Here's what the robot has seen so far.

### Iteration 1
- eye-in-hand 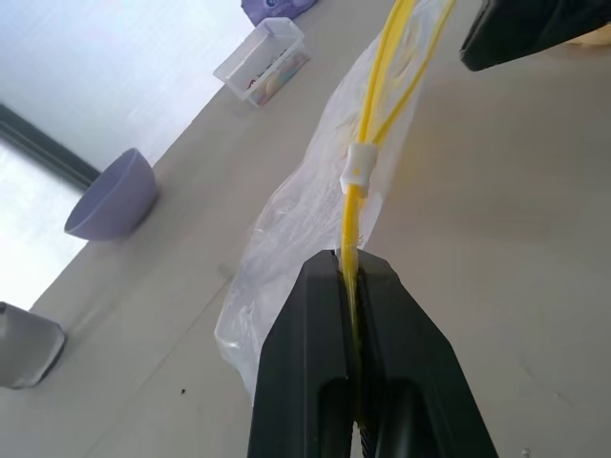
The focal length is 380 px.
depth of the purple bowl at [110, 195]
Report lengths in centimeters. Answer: 43.5
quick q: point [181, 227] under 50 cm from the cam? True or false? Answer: True.

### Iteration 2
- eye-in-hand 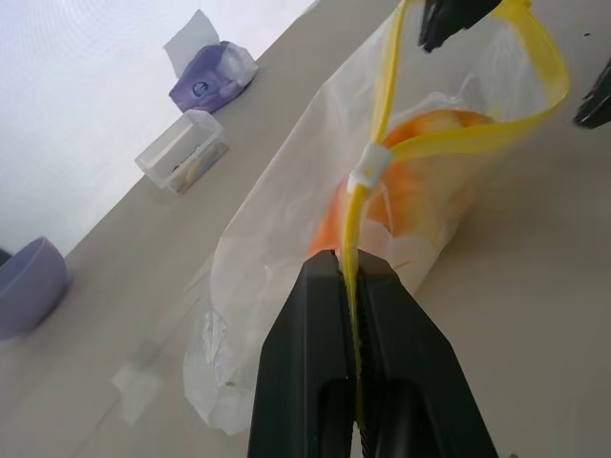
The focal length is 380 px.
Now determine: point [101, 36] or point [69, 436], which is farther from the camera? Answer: point [101, 36]

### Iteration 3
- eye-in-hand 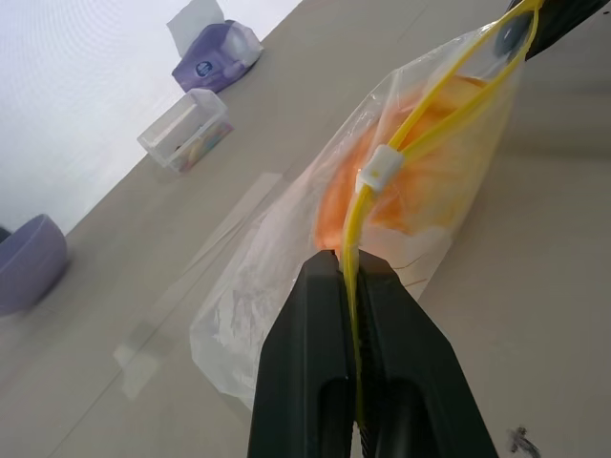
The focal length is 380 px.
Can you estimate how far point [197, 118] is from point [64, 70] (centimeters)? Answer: 38.8

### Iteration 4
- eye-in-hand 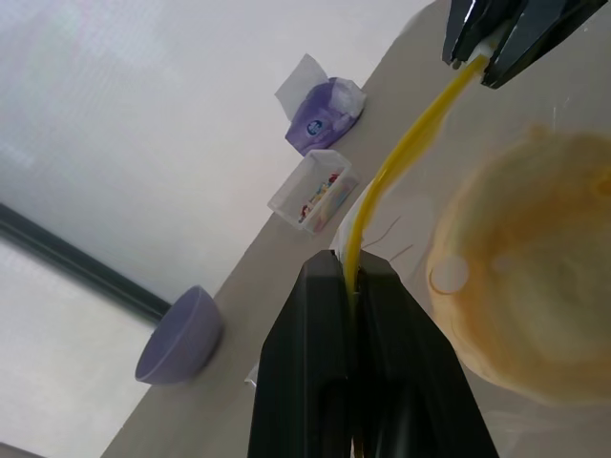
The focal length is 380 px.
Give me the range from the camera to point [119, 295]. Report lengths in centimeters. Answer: 79.1
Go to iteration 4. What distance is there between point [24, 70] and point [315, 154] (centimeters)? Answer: 56.1
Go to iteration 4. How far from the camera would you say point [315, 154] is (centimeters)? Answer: 58.9
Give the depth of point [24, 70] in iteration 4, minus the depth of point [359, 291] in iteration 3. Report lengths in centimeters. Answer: 59.9
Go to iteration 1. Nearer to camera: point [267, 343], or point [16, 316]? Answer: point [267, 343]
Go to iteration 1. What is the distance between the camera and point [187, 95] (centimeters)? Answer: 83.7
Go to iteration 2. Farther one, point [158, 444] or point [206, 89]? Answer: point [206, 89]
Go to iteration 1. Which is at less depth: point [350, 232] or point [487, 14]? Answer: point [350, 232]
